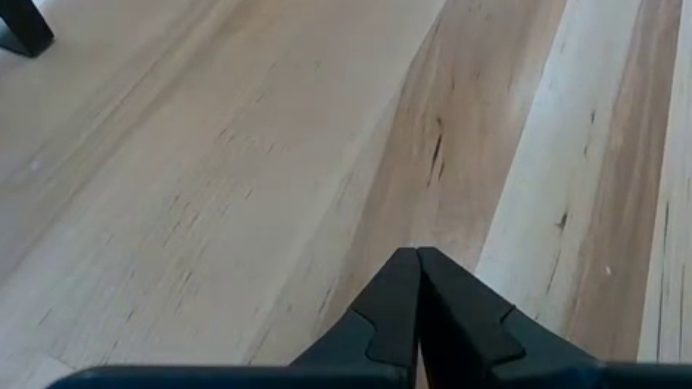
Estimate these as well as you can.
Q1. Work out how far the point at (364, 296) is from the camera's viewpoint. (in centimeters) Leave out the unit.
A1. 7.8

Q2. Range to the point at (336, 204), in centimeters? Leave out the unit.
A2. 13.7

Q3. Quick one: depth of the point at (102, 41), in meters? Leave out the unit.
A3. 0.171

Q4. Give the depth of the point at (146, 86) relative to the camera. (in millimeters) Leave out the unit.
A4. 160

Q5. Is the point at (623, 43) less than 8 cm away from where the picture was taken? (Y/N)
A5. N

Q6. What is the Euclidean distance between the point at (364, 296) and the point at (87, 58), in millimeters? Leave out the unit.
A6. 141

